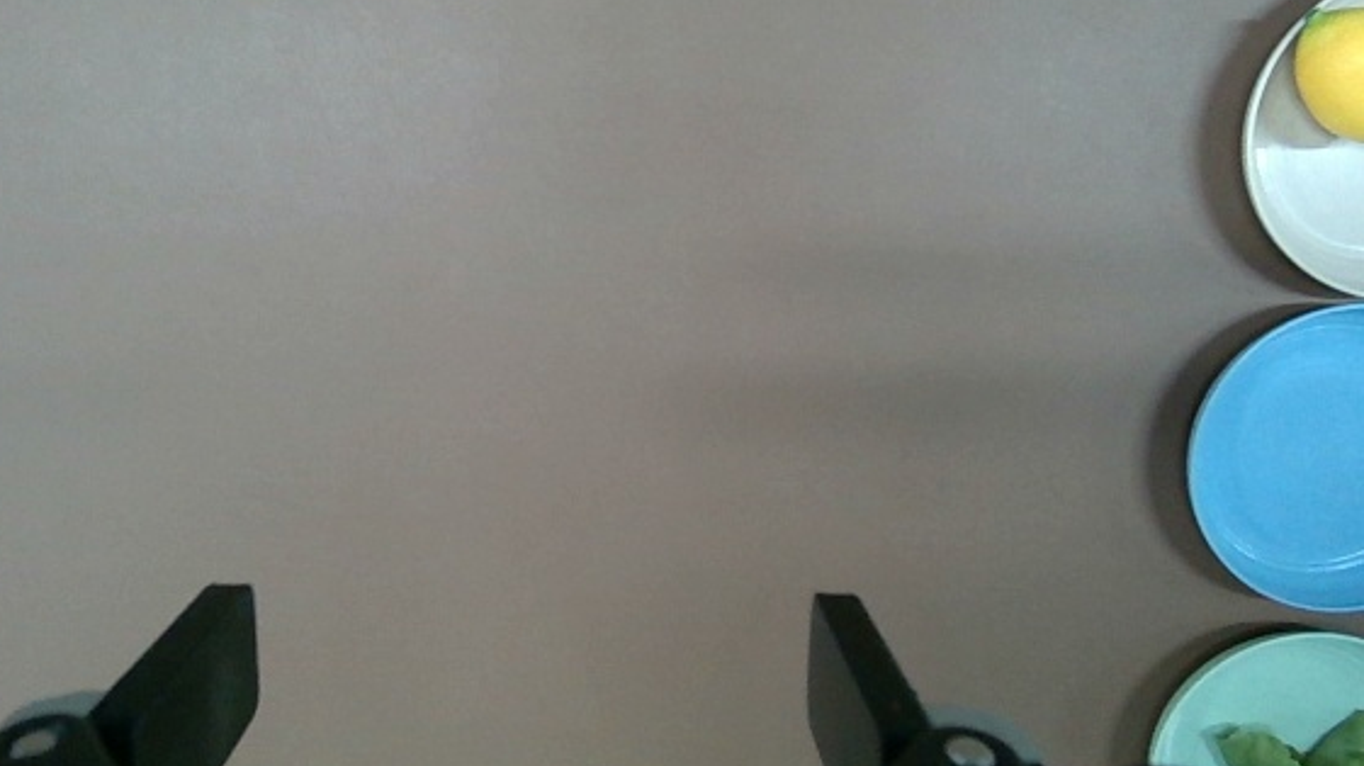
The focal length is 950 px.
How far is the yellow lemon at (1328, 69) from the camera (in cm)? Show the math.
Actual span ≈ 6.8 cm
Edge pixels: (1328, 10), (1328, 130)
Span in pixels = 130 − 10 = 120 px
Distance from the camera = focal length × actual span ÷ span in pixels = 950 × 6.8 ÷ 120 = 53.8 cm
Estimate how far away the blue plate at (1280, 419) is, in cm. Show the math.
Actual span ≈ 17.6 cm
Edge pixels: (1276, 327), (1276, 599)
Span in pixels = 599 − 327 = 272 px
Distance from the camera = focal length × actual span ÷ span in pixels = 950 × 17.6 ÷ 272 = 61.5 cm
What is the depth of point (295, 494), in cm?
60.0
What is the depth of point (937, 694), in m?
0.615
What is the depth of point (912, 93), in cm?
57.0
